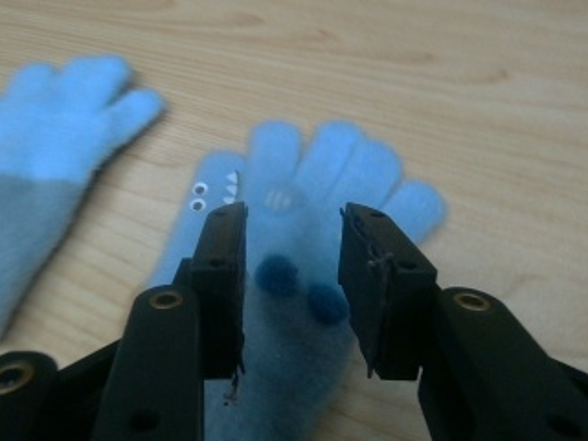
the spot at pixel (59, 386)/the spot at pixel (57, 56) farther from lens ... the spot at pixel (57, 56)
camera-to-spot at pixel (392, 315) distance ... 76 millimetres
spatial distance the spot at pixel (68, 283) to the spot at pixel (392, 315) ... 112 millimetres
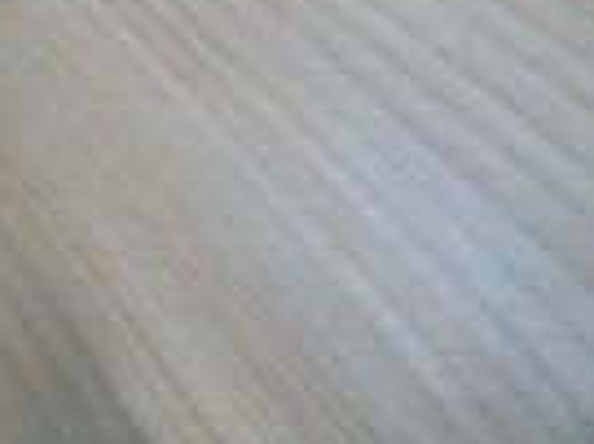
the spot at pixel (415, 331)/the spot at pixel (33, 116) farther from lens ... the spot at pixel (33, 116)
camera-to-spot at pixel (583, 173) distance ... 135 millimetres
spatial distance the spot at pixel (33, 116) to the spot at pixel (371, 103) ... 53 millimetres
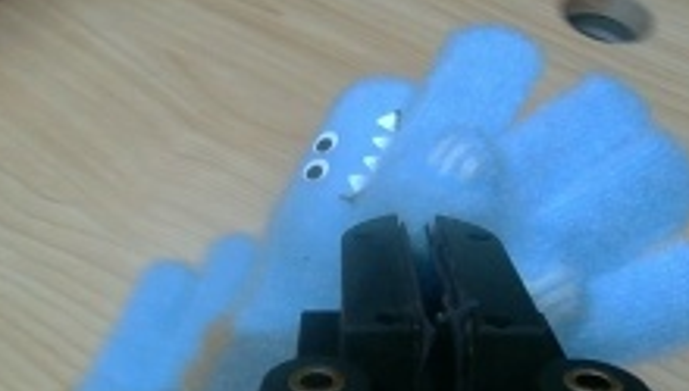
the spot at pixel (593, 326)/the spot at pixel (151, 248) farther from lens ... the spot at pixel (151, 248)
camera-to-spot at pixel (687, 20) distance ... 372 millimetres
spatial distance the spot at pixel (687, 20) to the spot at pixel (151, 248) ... 304 millimetres
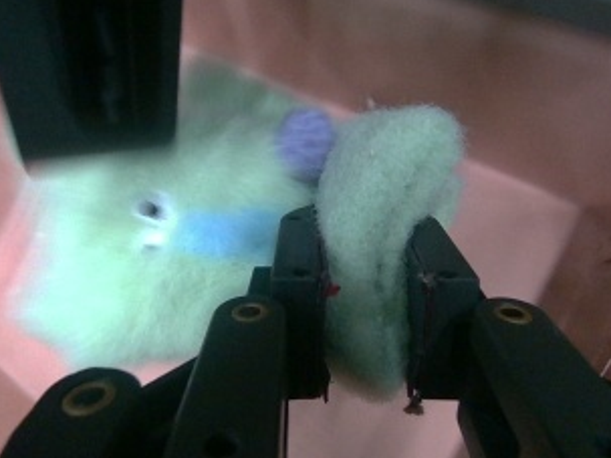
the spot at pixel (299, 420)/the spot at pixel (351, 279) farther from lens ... the spot at pixel (299, 420)
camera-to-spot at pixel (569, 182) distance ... 128 millimetres
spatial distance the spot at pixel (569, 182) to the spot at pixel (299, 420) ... 118 millimetres
